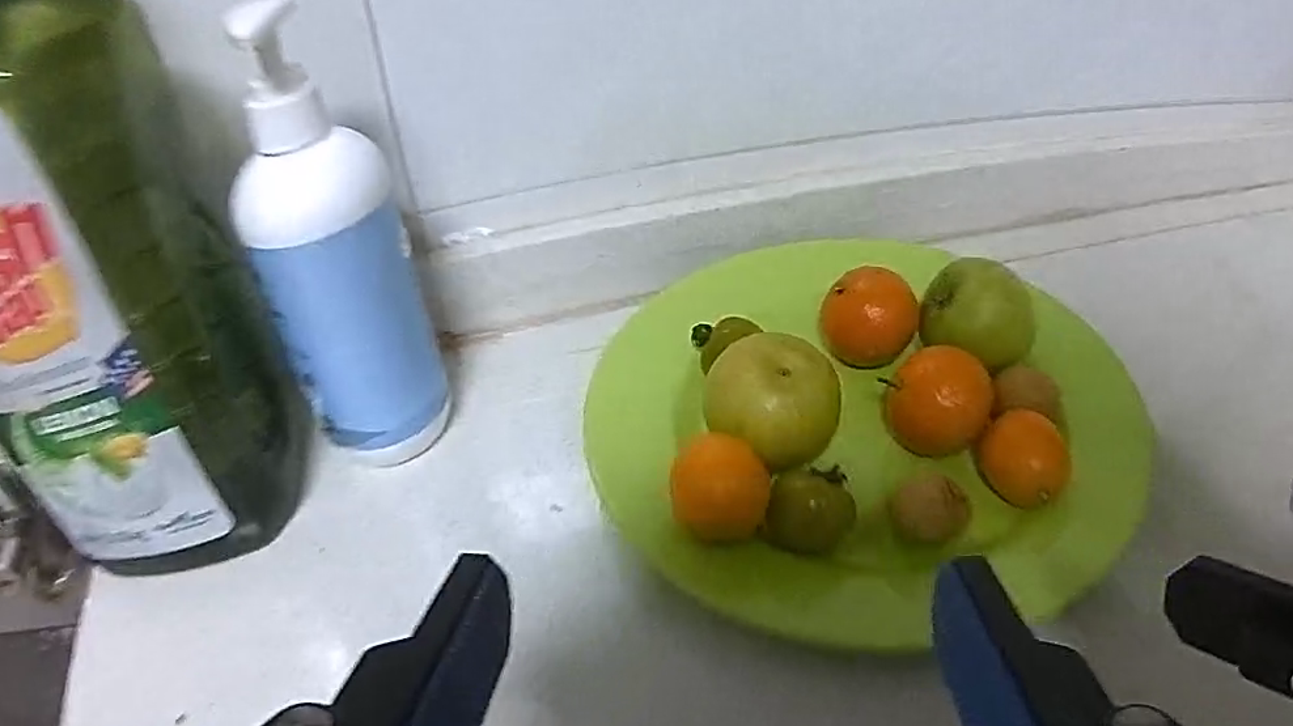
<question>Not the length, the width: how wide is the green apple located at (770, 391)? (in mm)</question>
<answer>Approximately 47 mm.</answer>
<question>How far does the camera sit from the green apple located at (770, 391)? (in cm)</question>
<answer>Approximately 26.8 cm.</answer>
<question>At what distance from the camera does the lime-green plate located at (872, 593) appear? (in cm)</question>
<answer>Approximately 24.4 cm.</answer>
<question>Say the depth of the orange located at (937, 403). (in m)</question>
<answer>Approximately 0.278 m.</answer>
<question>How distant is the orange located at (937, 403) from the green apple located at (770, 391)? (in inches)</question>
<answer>Approximately 2.4 in.</answer>
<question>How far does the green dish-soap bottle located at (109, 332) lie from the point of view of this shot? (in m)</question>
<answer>Approximately 0.197 m.</answer>
